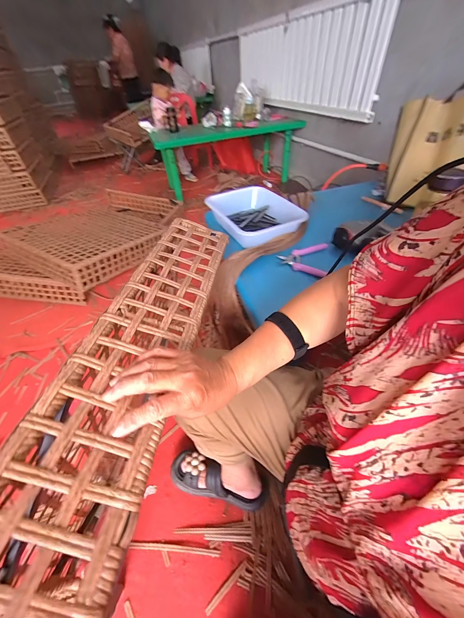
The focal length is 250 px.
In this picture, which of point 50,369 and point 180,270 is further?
point 50,369

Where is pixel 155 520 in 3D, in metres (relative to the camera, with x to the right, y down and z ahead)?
(-0.206, 0.570, 0.668)

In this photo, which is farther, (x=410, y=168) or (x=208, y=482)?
(x=410, y=168)

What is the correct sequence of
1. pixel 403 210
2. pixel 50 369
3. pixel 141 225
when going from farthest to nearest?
pixel 141 225
pixel 50 369
pixel 403 210

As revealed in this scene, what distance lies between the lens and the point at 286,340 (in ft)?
1.16

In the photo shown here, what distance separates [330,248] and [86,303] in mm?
1231

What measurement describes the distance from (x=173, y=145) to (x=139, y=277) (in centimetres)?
229.3

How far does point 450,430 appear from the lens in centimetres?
17.0

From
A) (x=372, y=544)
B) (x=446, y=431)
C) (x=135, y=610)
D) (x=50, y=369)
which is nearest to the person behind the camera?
(x=446, y=431)

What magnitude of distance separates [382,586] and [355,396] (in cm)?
15.4

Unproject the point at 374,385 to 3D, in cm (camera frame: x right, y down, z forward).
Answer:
(12.9, 6.9, 22.5)

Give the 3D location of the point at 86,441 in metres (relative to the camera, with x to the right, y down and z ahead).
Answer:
(-0.143, 0.130, 0.243)

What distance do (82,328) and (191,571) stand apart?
1.00m

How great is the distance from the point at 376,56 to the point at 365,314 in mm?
2490

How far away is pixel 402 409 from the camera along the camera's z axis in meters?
0.19

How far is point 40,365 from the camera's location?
1038 millimetres

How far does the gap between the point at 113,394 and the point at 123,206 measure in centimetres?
224.3

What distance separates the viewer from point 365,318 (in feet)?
0.91

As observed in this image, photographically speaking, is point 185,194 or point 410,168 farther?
point 185,194

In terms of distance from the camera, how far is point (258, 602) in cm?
55.7

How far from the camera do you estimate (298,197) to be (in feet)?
3.25

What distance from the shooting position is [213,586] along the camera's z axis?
578 millimetres

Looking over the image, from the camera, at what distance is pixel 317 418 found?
392 millimetres
